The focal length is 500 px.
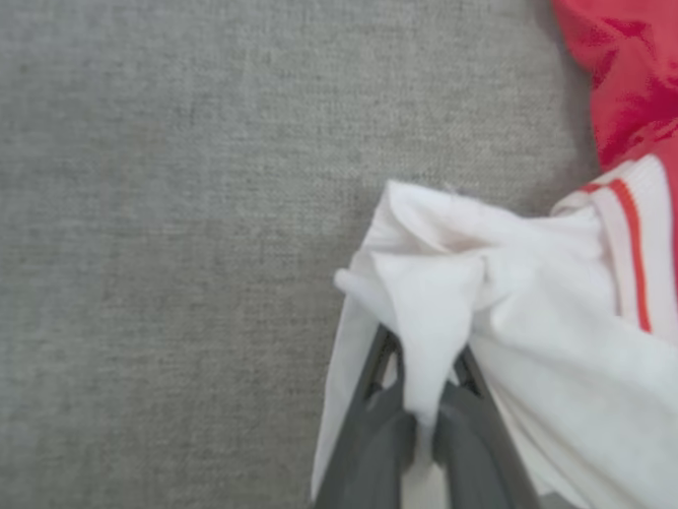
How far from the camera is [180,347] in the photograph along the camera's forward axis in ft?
0.344

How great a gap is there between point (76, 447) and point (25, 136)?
64 mm

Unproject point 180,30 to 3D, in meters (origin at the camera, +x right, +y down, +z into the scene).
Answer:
(-0.036, -0.051, 0.118)

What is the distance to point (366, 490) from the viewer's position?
0.064m

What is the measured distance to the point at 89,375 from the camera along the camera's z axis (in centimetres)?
10.4

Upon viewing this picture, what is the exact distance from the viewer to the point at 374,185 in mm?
111

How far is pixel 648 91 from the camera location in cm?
10.9

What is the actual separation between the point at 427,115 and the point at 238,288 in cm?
5.8

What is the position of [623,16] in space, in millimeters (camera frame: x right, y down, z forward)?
(71, -60, 112)

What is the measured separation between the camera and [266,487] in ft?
0.336

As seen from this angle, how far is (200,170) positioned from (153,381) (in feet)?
0.144

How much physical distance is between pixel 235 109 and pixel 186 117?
0.035 ft

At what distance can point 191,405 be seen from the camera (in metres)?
0.103

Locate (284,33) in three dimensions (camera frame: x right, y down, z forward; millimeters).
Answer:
(-12, -52, 119)

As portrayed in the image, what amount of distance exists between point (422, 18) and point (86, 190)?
0.086m

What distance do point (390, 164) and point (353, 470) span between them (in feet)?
0.227

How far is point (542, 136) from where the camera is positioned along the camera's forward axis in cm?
11.5

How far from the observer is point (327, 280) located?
107 mm
